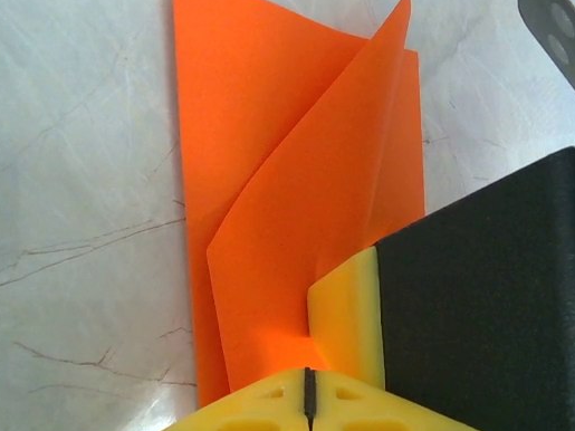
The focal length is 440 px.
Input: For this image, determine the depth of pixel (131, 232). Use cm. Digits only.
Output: 9.7
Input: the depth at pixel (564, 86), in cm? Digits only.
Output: 24.4
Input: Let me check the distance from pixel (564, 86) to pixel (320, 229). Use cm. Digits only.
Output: 20.3
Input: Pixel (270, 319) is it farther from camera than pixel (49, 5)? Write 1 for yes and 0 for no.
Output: 1
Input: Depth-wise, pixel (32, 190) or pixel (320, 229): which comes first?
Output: pixel (32, 190)
